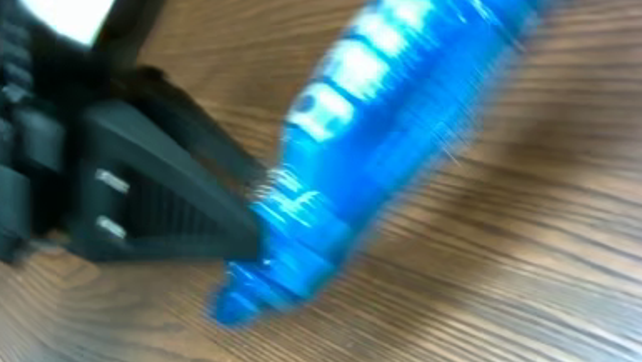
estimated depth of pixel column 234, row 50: 446 millimeters
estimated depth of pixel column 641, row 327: 234 millimeters
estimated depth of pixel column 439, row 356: 271 millimeters
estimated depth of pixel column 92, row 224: 202 millimeters
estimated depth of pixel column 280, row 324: 326 millimeters
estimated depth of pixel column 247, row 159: 219 millimeters
